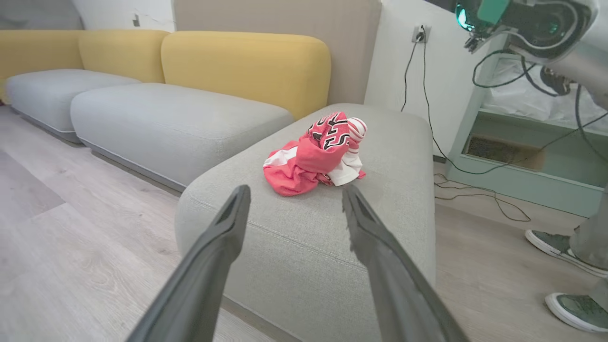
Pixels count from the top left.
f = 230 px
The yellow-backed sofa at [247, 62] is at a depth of 124.9 centimetres.
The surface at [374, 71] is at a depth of 146.1 centimetres.
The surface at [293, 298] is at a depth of 41.8 centimetres.
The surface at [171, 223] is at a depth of 87.5 centimetres.
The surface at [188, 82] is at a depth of 151.0 centimetres.
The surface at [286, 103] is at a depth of 122.0 centimetres.
